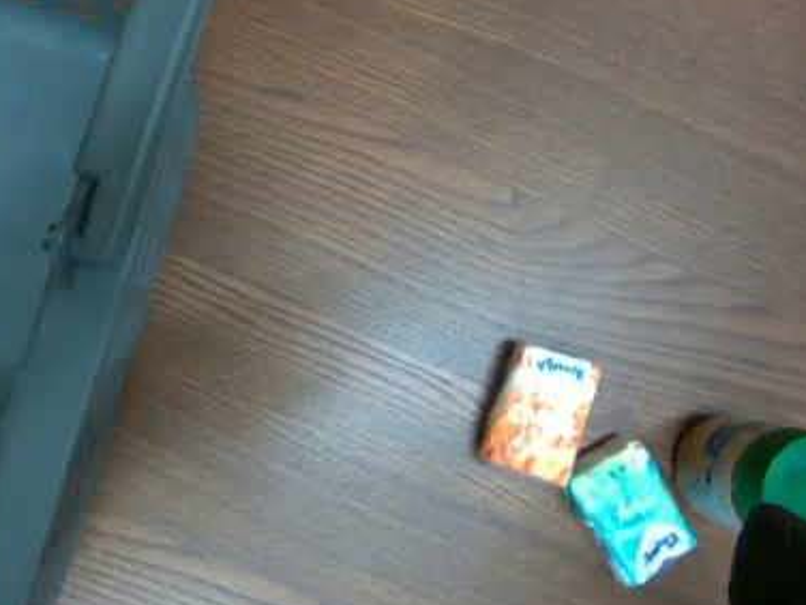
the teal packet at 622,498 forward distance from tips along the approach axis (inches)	10
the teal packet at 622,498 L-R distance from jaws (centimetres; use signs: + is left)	-18
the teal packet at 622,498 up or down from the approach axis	down
